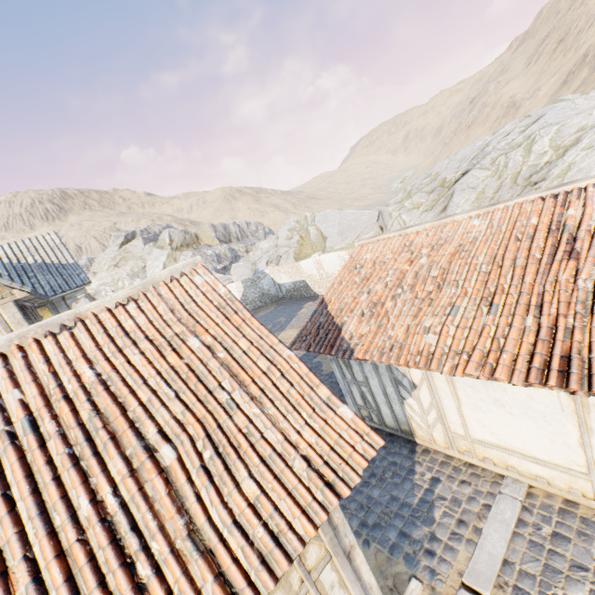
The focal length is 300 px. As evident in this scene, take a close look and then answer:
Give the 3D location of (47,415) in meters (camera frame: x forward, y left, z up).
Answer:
(3.46, 2.91, -1.37)

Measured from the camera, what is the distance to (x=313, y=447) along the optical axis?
3.71m

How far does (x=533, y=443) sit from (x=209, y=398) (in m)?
5.39

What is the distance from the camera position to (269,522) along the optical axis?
123 inches

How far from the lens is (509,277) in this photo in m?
4.96

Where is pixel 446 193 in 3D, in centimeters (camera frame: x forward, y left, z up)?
(1557, -781, 543)

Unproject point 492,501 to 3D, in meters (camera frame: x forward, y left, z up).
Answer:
(5.42, -3.55, -3.72)

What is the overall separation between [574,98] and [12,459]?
25.5 meters

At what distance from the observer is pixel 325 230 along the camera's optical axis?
27.5 meters

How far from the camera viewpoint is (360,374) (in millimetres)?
7672

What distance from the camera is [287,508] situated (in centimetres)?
321

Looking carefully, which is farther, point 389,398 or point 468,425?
point 389,398

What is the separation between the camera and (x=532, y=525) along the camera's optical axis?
16.0 feet

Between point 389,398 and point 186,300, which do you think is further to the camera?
point 389,398

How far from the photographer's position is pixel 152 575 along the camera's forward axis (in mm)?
2721

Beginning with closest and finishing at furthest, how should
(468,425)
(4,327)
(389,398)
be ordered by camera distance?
(468,425)
(389,398)
(4,327)

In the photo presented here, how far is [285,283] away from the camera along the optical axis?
2617 cm

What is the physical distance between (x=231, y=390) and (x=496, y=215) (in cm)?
634

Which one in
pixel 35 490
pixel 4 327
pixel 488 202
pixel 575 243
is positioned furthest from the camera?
pixel 488 202

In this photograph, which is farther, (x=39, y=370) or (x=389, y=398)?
(x=389, y=398)

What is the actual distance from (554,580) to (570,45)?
284 ft

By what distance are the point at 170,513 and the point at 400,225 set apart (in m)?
17.1

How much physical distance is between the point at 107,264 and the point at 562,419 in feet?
190
